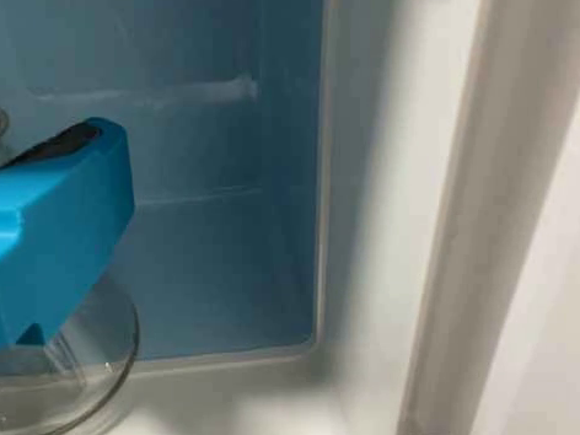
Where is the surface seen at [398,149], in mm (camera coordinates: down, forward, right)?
(-14, 118, 23)

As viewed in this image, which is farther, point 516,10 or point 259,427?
point 259,427

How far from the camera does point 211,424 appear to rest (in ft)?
0.65

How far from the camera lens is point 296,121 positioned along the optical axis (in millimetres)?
219

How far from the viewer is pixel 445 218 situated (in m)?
0.10

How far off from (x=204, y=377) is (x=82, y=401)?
4.8 centimetres

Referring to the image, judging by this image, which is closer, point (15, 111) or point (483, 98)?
point (483, 98)

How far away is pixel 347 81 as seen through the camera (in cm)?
15.1

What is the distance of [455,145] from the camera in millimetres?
95

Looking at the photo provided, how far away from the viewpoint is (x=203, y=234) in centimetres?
29.6

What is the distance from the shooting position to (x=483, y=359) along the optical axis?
0.12m

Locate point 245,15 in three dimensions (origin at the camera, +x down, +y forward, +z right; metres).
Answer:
(-0.101, 0.275, -0.023)

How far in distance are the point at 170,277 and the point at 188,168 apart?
0.251 ft

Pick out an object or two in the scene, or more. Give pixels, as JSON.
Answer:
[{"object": "clear glass flask", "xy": [43, 379]}]

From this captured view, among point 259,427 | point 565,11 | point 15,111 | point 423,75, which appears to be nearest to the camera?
point 565,11

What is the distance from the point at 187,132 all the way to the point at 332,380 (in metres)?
0.17

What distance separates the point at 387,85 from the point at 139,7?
186 millimetres

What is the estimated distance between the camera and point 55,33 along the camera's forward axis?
0.26 m
